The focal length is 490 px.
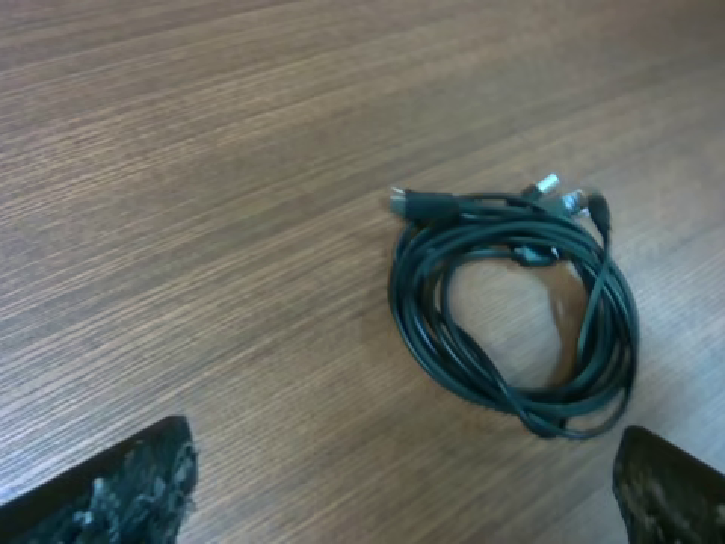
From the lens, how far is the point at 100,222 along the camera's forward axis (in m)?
0.225

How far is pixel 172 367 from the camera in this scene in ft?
0.666

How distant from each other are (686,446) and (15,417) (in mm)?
277

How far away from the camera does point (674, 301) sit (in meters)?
0.240

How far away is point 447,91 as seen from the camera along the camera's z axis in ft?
0.916

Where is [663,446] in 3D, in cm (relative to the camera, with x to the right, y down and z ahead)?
(5.1, 2.9, 7.7)

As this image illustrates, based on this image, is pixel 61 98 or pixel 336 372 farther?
pixel 61 98

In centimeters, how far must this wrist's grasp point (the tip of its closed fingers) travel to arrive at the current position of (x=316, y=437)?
11.1

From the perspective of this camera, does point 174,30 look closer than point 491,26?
Yes

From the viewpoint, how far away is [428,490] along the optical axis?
193 millimetres

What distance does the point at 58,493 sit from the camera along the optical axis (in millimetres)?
67

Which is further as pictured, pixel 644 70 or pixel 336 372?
pixel 644 70

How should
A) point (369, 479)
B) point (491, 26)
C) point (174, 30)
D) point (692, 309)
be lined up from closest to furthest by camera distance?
point (369, 479) → point (692, 309) → point (174, 30) → point (491, 26)

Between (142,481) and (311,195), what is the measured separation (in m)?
0.176

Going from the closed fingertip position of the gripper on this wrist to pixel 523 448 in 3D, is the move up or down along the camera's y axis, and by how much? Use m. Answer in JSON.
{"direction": "down", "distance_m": 0.041}

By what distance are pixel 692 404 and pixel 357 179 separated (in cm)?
19.7

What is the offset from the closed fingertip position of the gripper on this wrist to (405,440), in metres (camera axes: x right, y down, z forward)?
(0.009, 0.035, 0.105)

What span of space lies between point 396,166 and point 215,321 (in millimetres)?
117

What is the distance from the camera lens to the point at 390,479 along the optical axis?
0.635ft

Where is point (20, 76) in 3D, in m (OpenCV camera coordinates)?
(-0.163, -0.094, 0.251)

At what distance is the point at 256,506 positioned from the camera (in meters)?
0.186

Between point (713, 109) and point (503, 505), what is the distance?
11.41 inches

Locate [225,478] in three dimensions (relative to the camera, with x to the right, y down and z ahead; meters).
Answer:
(-0.051, 0.077, 0.189)

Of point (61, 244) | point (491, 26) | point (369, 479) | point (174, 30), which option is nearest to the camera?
point (369, 479)

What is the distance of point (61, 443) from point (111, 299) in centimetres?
5.6

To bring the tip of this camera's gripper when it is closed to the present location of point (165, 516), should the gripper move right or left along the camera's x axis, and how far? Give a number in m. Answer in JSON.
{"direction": "left", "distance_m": 0.043}

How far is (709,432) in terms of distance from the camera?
0.700ft
